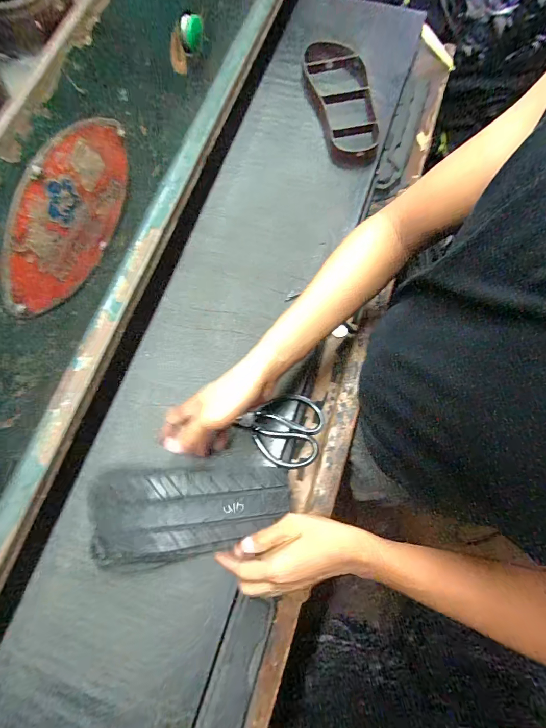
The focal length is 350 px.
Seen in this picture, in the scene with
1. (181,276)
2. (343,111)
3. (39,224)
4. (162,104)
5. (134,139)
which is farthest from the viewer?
(343,111)

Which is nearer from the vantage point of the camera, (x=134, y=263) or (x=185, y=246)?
(x=134, y=263)

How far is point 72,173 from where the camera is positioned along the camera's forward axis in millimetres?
360

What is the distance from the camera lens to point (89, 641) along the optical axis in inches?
17.60

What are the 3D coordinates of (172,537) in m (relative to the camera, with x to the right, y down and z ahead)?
(-0.124, 0.213, 0.431)

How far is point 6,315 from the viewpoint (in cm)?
33.4

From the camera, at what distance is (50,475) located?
42.7 centimetres

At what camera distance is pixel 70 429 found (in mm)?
439

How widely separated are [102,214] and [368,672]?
4.699ft

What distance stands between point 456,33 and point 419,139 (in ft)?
3.329

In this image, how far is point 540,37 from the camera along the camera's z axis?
4.160 feet

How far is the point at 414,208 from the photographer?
0.388 meters

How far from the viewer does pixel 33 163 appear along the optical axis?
1.036 ft

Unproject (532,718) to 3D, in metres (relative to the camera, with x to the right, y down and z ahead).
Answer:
(0.751, 1.023, 1.014)

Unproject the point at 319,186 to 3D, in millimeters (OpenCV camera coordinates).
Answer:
(81, -313, 619)

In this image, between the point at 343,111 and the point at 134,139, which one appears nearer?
the point at 134,139

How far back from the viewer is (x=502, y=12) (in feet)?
4.147

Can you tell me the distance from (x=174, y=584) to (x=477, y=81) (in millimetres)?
1822

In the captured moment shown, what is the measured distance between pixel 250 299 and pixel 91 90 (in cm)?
31.5

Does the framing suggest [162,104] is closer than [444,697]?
Yes

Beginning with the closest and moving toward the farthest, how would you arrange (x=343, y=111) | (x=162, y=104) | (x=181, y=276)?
(x=162, y=104) < (x=181, y=276) < (x=343, y=111)

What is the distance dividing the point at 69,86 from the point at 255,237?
330 mm

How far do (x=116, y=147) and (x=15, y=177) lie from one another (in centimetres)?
14.5
